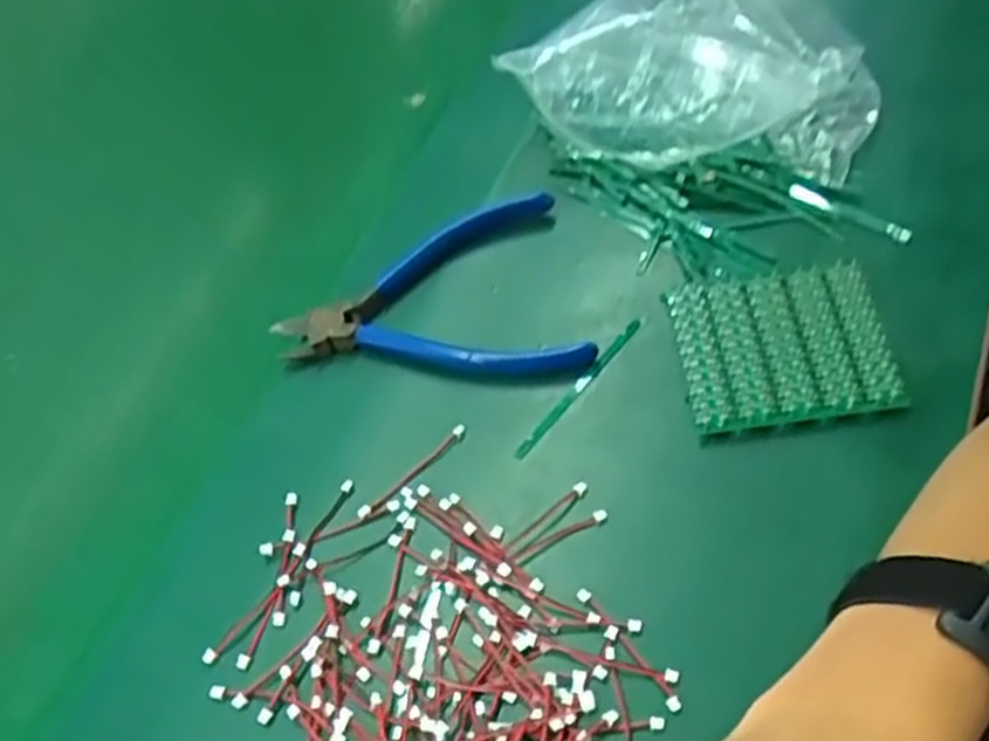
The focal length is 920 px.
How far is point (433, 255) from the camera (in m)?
0.423
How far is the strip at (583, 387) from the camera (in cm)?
40.2
